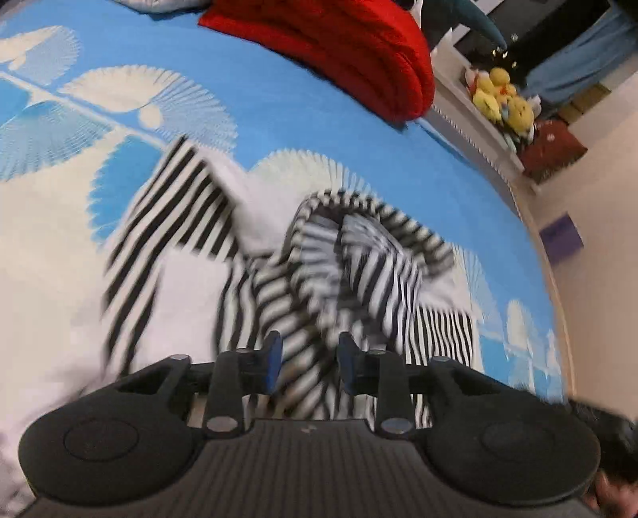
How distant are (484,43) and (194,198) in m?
2.176

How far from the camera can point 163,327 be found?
21.7 cm

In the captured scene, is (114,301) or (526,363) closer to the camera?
(114,301)

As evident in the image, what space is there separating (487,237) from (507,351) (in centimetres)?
33.3

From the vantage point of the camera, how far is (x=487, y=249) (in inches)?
26.86

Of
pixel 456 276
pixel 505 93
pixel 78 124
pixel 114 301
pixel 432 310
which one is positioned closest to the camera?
pixel 114 301

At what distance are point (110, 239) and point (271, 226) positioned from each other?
16.6 centimetres

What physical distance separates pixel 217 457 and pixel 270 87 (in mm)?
568

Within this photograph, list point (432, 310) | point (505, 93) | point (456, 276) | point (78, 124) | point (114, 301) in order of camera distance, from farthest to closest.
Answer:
point (505, 93), point (456, 276), point (432, 310), point (78, 124), point (114, 301)

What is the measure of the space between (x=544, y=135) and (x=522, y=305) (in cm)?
111.3

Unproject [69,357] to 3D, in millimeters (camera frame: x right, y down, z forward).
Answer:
(-187, 71, 160)

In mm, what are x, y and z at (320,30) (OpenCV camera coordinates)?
(15, -503, 485)

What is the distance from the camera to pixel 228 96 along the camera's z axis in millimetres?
402

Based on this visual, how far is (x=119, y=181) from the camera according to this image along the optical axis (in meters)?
0.250

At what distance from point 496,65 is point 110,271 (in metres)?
2.312

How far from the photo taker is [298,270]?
0.904 feet

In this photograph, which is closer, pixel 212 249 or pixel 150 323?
pixel 150 323

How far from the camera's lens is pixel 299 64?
57.7cm

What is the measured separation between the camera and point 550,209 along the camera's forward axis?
45.58 inches

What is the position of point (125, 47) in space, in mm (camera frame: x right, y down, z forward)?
(-329, -381, 328)

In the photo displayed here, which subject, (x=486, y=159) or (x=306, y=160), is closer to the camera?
(x=306, y=160)

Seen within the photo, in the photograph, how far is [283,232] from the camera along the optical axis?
1.033 feet

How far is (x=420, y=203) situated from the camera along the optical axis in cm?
57.1
